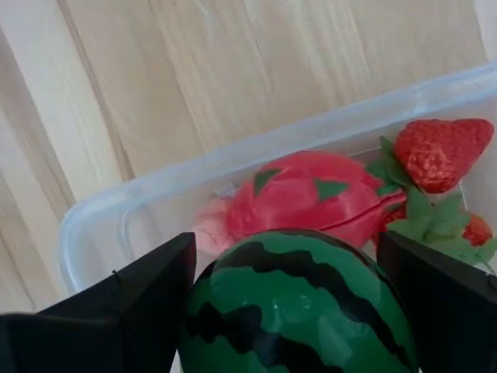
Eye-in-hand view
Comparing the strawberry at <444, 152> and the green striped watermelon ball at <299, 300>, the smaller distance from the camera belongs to the green striped watermelon ball.
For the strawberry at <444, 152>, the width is three centimetres.
